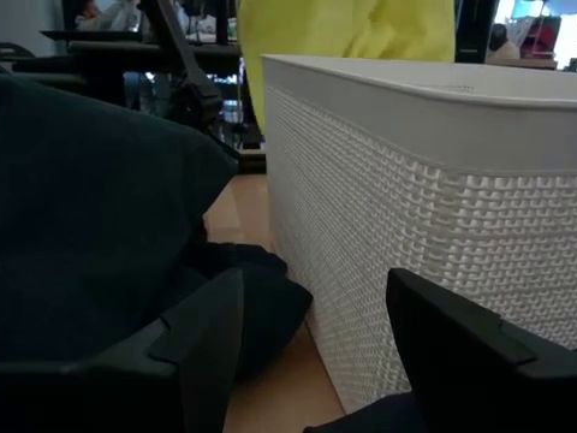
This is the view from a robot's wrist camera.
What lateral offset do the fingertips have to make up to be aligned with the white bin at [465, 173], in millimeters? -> right: 54 mm
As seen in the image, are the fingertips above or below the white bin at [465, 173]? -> below
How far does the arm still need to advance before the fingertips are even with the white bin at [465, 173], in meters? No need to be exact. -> roughly 0.03 m
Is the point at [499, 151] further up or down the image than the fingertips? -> up
